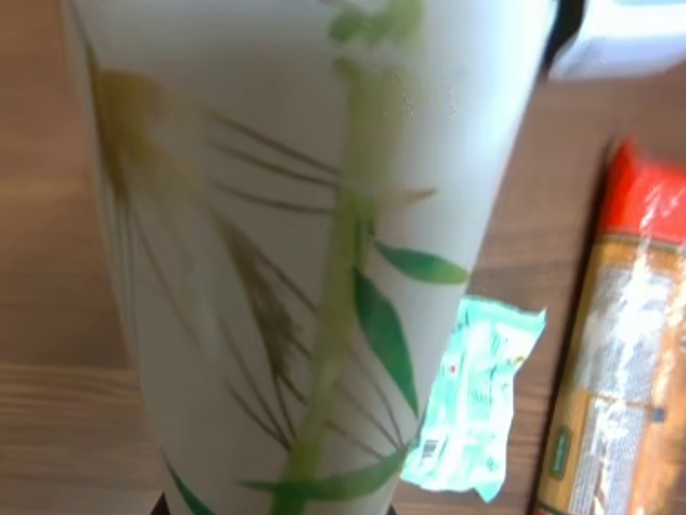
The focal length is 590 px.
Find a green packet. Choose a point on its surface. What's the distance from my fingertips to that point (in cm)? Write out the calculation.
Where the fingertips would meet: at (254, 482), depth ≈ 9.5 cm
Green packet: at (457, 463), depth ≈ 37.9 cm
Ahead = object depth - fingertip depth = 37.9 - 9.5 = 28.4 cm
Right of the fingertips ≈ 12.8 cm
Down from the fingertips ≈ 8.8 cm
Total distance = √(ahead² + right² + down²) = √(28.4² + 12.8² + 8.8²) = 32.4 cm
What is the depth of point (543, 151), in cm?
40.7
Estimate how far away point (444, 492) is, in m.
0.404
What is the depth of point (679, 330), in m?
0.374
